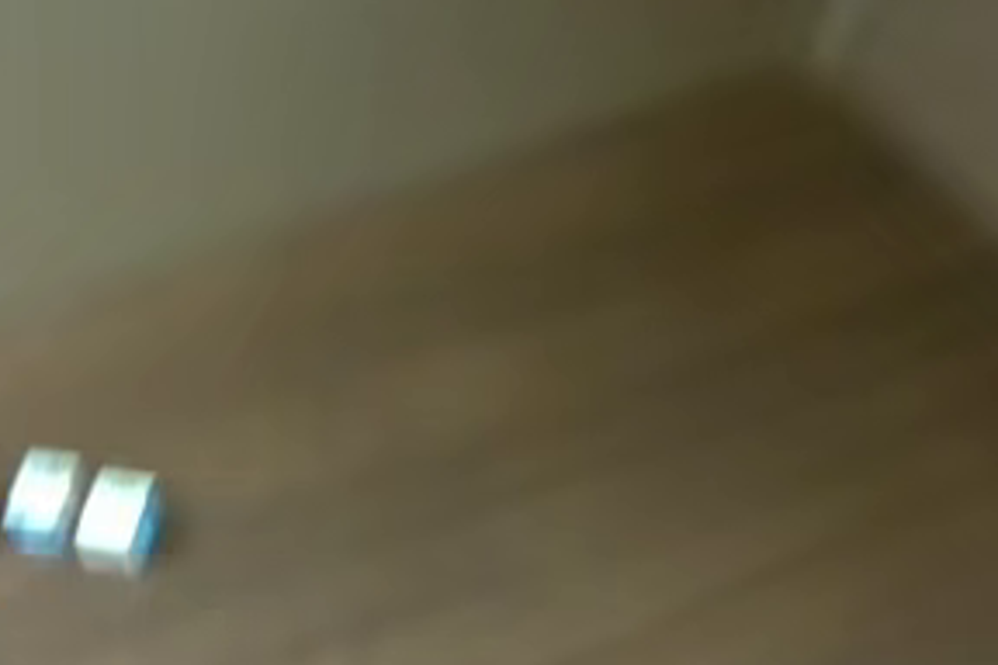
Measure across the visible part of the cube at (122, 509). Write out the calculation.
Actual size ≈ 5.2 cm
Edges: (107, 569), (132, 471)
Apparent size = sqrt((132 - 107)^2 + (569 - 471)^2) = 101 px
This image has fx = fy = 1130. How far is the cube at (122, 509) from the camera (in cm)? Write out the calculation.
Depth = focal length * actual size / apparent size = 1130 * 5.2 / 101 = 58.2 cm
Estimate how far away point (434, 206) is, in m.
0.756
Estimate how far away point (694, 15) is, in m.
0.747
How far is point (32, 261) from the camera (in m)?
0.677
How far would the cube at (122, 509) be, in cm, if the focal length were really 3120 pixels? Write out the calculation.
Depth = focal length * actual size / apparent size = 3120 * 5.2 / 101 = 160.6 cm
